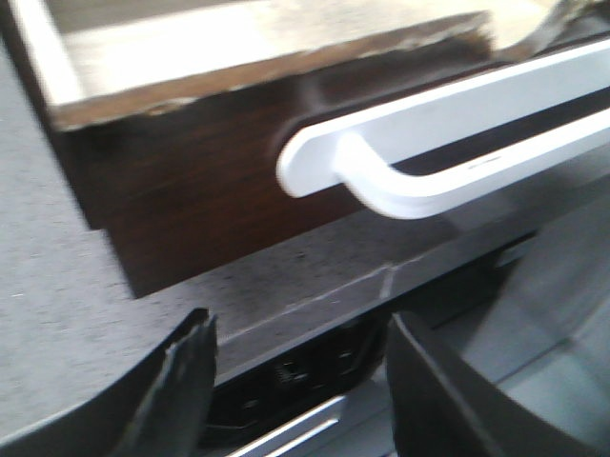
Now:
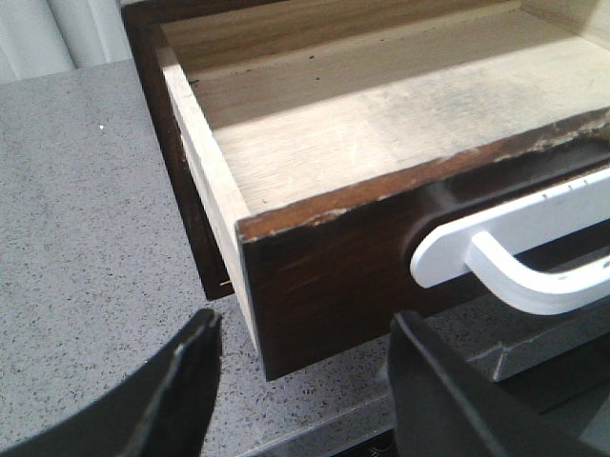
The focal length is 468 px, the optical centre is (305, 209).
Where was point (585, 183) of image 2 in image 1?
[456, 90]
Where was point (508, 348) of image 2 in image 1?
[394, 268]
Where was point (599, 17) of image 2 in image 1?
out of view
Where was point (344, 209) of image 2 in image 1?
[190, 99]
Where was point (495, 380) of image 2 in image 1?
[383, 298]
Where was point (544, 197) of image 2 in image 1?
[415, 102]
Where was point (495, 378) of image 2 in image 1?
[383, 296]
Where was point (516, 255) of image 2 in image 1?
[392, 165]
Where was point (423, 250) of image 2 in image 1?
[291, 155]
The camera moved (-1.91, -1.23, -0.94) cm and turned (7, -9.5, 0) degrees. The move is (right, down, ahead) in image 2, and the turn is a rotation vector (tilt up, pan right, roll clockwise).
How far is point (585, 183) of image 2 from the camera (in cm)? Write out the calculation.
In image 1: (456, 90)
Lens distortion: small
With the camera's turn undone = (456, 90) rotated by (-7, 9.5, 0) degrees = (542, 143)
Parallax in x = 542 − 585 = -43 px
Pixels from centre = 542 − 305 = 237 px
Depth = (focal length × move right − pixels from centre × move ahead) / parallax = (468 × (-1.91) − 237 × (-0.94)) / (-43) = (-893.88 − (-222.78)) / (-43) = -671.1 / (-43) = 15.6 cm
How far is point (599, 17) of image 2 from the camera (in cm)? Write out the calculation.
In image 1: out of view, so can't triangulate
Estimated depth ≈ 34.7 cm
